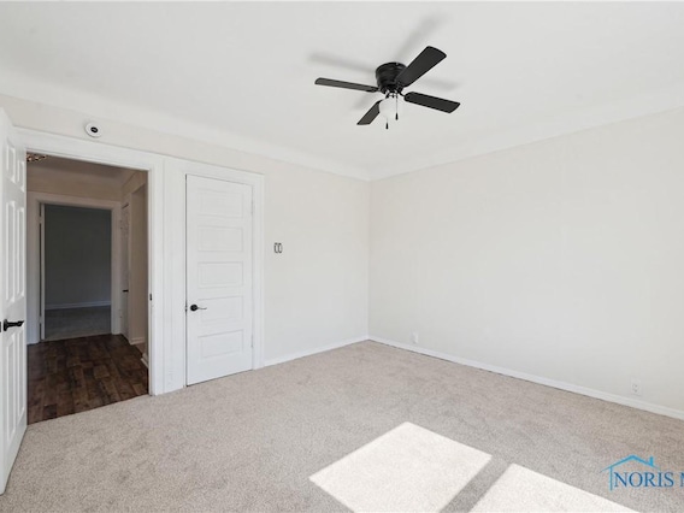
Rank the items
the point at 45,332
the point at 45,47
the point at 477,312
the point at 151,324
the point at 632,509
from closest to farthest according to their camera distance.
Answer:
the point at 632,509
the point at 45,47
the point at 151,324
the point at 477,312
the point at 45,332

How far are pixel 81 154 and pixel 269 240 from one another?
1.88 m

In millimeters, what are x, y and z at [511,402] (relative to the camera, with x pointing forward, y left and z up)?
(2969, -1513, -1307)

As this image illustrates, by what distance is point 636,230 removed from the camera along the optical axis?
2806mm

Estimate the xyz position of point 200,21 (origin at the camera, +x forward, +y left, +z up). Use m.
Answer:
(1.96, 0.81, 1.35)

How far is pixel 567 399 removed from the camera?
301 centimetres

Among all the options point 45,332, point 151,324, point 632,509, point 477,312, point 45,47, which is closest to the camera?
point 632,509

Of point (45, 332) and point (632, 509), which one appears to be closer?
point (632, 509)

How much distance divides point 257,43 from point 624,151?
10.2 ft

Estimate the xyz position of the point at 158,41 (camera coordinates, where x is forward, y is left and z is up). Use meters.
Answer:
(2.15, 1.15, 1.35)

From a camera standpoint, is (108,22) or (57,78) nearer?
(108,22)

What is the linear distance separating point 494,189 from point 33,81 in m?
4.25

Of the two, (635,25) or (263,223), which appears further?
(263,223)

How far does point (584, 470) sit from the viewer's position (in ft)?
6.65

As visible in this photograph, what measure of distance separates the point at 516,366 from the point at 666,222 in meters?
1.89

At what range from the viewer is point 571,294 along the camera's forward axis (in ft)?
10.4

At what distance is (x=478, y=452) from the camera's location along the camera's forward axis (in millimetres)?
2242

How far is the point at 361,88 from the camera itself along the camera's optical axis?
7.24 ft

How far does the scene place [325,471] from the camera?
2072mm

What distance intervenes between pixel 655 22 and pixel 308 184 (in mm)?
3434

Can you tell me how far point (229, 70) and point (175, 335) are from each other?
244 cm

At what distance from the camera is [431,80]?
8.31 feet

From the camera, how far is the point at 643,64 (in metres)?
2.30
